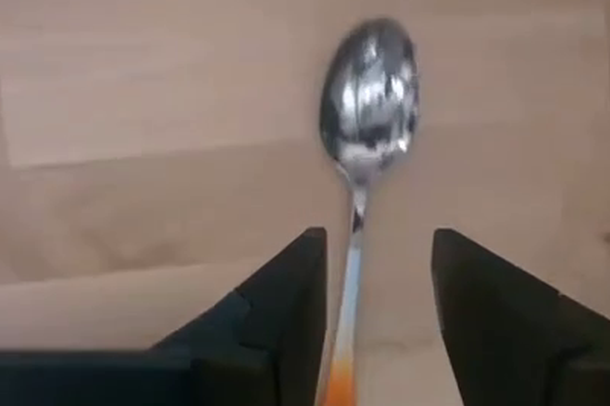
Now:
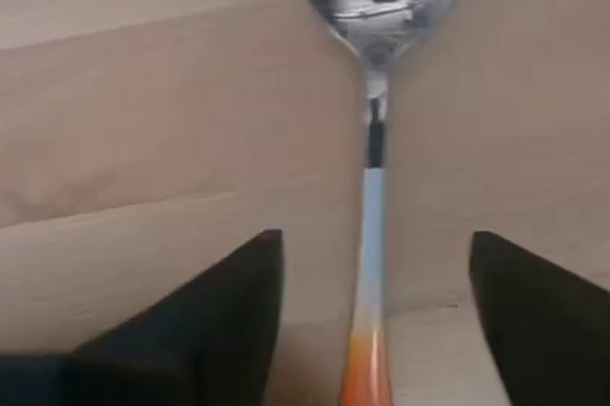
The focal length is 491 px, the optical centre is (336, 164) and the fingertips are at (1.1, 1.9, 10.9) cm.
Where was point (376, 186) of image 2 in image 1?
[356, 261]
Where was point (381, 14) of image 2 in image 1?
[365, 158]
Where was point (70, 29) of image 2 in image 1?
[172, 146]
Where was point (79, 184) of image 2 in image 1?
[158, 246]
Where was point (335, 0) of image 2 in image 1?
[340, 149]
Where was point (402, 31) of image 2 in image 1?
[377, 168]
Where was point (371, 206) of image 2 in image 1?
[352, 274]
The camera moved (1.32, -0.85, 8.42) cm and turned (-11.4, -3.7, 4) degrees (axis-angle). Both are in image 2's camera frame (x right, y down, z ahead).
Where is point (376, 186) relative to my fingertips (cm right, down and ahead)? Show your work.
In image 1: (356, 261)
Lens distortion: small
With the camera's turn undone = (356, 261) rotated by (11.4, 3.7, -4) degrees = (391, 160)
Disparity in y = 160 - 186 = -26 px
Pixels from centre = 160 - 164 = -4 px
Depth = (focal length · move down - pixels from centre · move ahead) / disparity = (491 · (-0.85) - (-4) · 8.42) / (-26) = (-417.35 - (-33.68)) / (-26) = -383.67 / (-26) = 14.8 cm
Right of the camera = (x - centre x) · depth / focal length = (376 - 336) · 14.8 / 491 = 1.2 cm
Down from the camera = (y - centre y) · depth / focal length = (186 - 164) · 14.8 / 491 = 0.7 cm
Offset = (right, down, depth) - fingertips = (1.2, 0.7, 14.8) - (1.1, 1.9, 10.9) = (0.1, -1.2, 3.9) cm
Between the fingers? no
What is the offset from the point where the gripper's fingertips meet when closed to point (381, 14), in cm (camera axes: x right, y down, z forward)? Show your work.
In image 1: (365, 158)
Lens distortion: small
With the camera's turn undone = (365, 158) rotated by (11.4, 3.7, -4) degrees = (394, 55)
Disparity in y = 55 - 14 = 41 px
Pixels from centre = 55 - 164 = -109 px
Depth = (focal length · move down - pixels from centre · move ahead) / disparity = (491 · (-0.85) - (-109) · 8.42) / 41 = (-417.35 - (-917.78)) / 41 = 500.43 / 41 = 12.2 cm
Right of the camera = (x - centre x) · depth / focal length = (381 - 336) · 12.2 / 491 = 1.1 cm
Down from the camera = (y - centre y) · depth / focal length = (14 - 164) · 12.2 / 491 = -3.7 cm
Offset = (right, down, depth) - fingertips = (1.1, -3.7, 12.2) - (1.1, 1.9, 10.9) = (0.0, -5.6, 1.3) cm
Between the fingers? no
